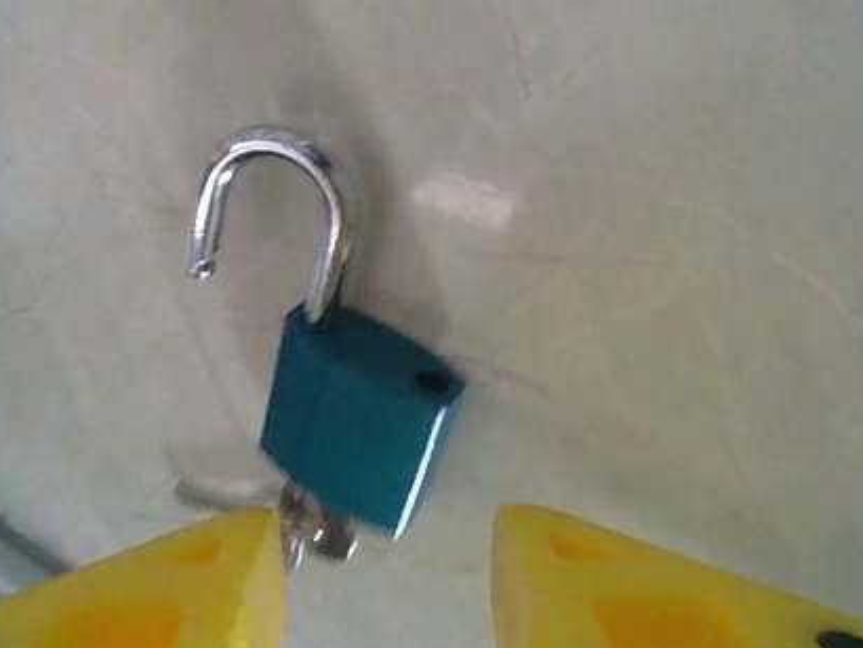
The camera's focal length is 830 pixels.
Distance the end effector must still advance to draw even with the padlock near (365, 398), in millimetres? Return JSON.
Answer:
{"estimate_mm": 17}
